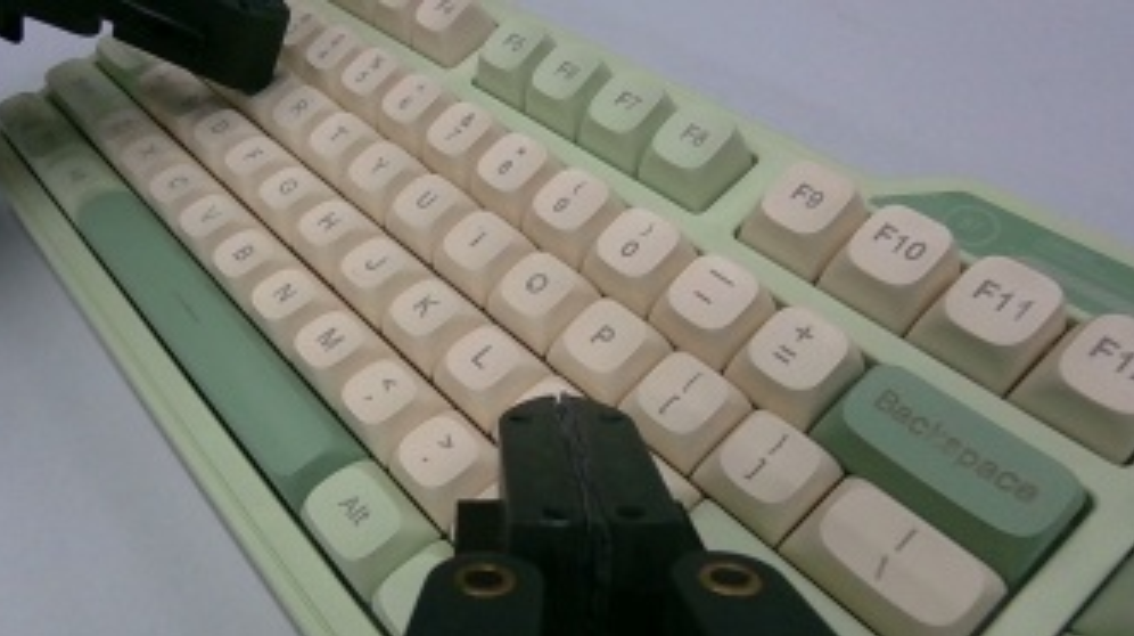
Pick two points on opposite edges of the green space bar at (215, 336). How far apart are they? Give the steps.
True size ≈ 1.7 cm
Endpoints: (180, 365), (242, 316)
Apparent size = √((242 - 180)² + (365 - 316)²) = 79 px
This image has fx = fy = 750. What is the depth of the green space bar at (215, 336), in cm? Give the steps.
Depth = focal length × true size / apparent size = 750 × 1.7 / 79 = 16.1 cm
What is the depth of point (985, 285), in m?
0.12
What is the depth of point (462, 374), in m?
0.14
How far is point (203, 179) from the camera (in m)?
0.19
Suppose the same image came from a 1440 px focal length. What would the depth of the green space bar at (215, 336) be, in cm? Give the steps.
Depth = focal length × true size / apparent size = 1440 × 1.7 / 79 = 31.0 cm
